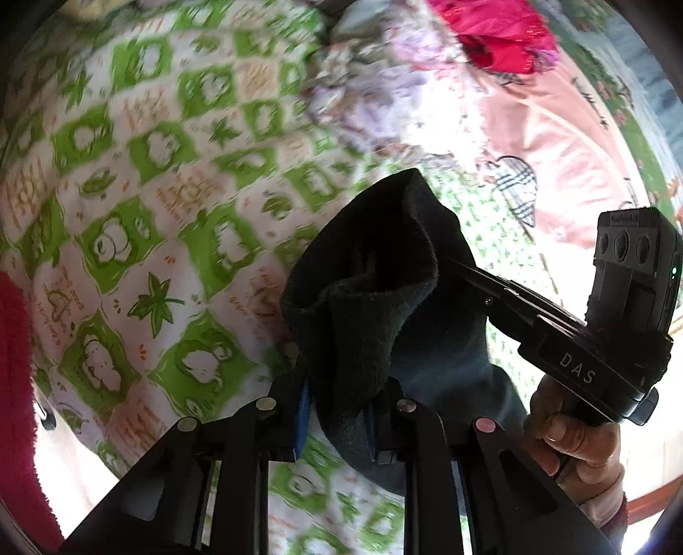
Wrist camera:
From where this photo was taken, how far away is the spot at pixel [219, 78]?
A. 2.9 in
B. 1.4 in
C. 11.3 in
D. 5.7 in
D
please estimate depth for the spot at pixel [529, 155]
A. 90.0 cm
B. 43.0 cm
B
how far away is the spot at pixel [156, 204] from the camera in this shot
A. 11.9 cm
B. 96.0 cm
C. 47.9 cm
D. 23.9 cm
A
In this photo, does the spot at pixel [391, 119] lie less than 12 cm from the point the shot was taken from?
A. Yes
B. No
B
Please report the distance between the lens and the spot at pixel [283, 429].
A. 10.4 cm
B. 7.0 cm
B
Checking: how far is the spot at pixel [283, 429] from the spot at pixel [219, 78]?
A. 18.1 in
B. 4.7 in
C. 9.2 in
C
